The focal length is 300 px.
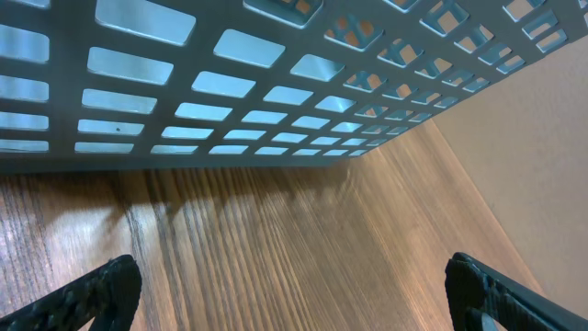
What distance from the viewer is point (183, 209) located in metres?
0.220

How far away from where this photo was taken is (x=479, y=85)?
0.217 meters

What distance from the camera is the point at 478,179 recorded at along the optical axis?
1.938 ft

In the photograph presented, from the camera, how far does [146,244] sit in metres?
0.194

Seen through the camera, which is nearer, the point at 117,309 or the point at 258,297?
the point at 117,309

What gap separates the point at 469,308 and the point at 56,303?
0.101 meters

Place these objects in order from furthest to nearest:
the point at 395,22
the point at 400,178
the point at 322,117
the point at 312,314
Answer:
1. the point at 400,178
2. the point at 312,314
3. the point at 322,117
4. the point at 395,22

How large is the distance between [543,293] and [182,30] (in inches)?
27.49

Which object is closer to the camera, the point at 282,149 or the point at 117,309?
the point at 117,309

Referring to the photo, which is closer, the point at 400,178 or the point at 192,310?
the point at 192,310

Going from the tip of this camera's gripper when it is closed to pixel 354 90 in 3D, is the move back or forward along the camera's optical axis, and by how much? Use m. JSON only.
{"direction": "forward", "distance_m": 0.072}

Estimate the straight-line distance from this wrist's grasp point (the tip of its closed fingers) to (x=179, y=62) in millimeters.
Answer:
85

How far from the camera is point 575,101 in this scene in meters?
0.474

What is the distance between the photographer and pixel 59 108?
118mm

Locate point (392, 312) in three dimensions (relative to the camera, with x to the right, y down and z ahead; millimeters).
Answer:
(96, 144, 291)

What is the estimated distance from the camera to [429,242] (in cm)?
39.3

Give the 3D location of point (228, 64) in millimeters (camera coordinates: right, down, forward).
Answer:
(-26, -40, 118)

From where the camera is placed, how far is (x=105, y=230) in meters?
0.184

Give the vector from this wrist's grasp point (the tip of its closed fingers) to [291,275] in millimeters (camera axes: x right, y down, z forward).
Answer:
(-2, 57, 151)

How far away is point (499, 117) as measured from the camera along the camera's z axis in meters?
0.551

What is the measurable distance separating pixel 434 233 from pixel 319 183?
202 millimetres

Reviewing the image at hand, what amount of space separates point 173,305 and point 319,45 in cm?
17.4

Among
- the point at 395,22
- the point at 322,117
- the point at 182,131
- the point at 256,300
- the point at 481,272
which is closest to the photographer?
the point at 481,272

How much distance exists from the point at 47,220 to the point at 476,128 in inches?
25.79

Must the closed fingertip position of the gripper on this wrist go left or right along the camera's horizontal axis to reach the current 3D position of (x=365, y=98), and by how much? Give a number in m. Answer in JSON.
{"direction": "right", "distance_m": 0.043}

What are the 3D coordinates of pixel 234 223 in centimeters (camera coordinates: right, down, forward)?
(-4.8, 4.6, 23.9)

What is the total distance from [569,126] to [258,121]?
56.4cm
